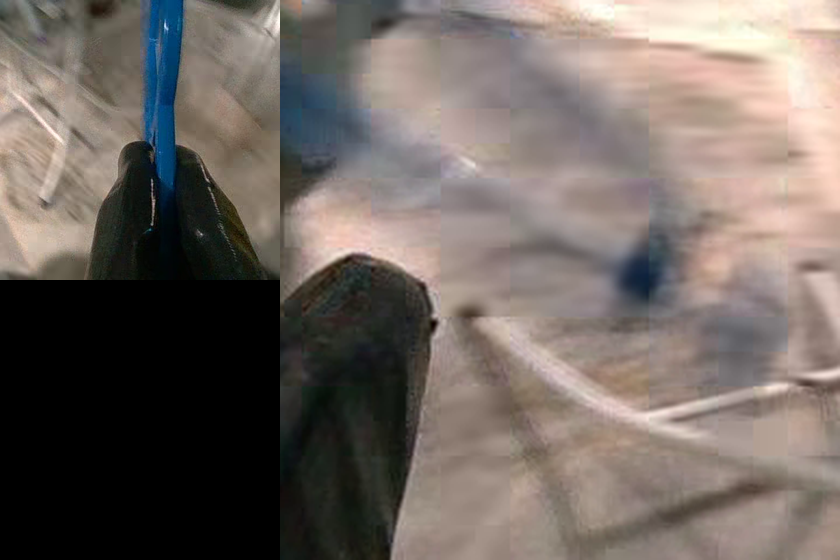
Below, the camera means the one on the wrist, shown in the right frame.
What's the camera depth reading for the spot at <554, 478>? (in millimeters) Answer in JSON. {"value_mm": 979}
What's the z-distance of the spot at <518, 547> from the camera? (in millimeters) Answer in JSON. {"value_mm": 931}
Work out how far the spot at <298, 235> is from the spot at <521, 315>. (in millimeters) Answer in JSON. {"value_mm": 263}
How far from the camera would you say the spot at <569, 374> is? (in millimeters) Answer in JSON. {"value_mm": 1046}
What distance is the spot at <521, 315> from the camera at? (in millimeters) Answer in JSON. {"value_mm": 1051}
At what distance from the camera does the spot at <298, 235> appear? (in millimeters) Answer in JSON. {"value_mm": 968}
